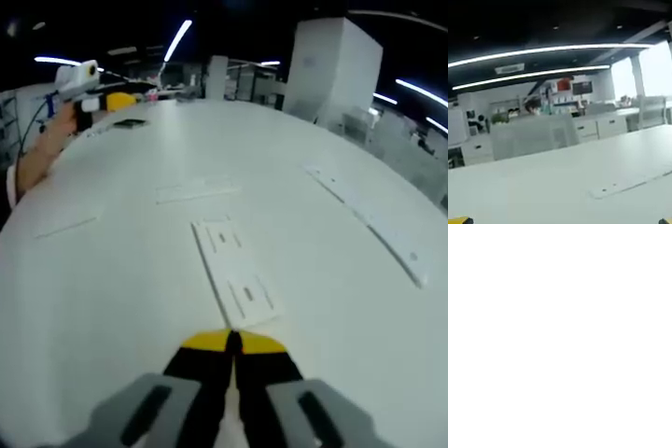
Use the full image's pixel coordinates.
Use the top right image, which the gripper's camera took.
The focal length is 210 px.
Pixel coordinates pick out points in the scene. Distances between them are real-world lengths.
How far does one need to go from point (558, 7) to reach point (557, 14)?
0.224 metres

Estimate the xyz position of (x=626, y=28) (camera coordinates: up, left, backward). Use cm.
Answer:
(189.8, -147.0, -428.0)

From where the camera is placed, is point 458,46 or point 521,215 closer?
point 521,215

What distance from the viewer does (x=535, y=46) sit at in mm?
4669

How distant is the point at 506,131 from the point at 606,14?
3.418 metres

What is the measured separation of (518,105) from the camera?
16.469 feet

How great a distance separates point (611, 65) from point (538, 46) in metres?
1.905

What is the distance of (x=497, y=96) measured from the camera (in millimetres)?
4953

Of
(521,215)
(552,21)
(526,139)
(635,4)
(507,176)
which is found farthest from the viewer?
(552,21)

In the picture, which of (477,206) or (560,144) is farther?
(560,144)

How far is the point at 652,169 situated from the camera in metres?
0.502

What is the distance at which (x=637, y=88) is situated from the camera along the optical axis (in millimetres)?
4975

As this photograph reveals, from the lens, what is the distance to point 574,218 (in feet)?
1.115

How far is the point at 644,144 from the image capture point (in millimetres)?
822

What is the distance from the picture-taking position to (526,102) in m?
4.895

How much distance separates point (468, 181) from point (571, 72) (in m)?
4.886

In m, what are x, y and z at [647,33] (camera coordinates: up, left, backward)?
(1.916, -2.056, -4.456)

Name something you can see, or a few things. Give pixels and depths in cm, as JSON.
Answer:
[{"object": "long white socket holder strip", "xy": [639, 178], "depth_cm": 46.4}]
